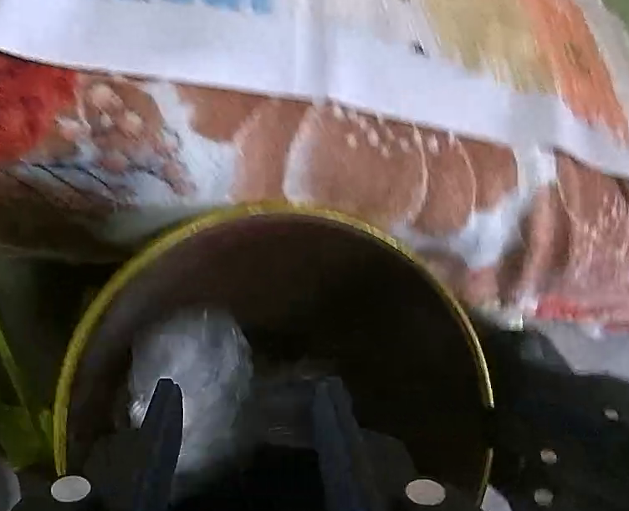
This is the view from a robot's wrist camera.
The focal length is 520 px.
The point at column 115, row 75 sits 20.5 cm from the camera.
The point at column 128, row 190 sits 24.0 cm from the camera.
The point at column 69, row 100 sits 20.0 cm from the camera.
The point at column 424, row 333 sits 33.3 cm from the camera.
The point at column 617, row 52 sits 41.6 cm from the camera.
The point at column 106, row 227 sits 26.8 cm from the camera.
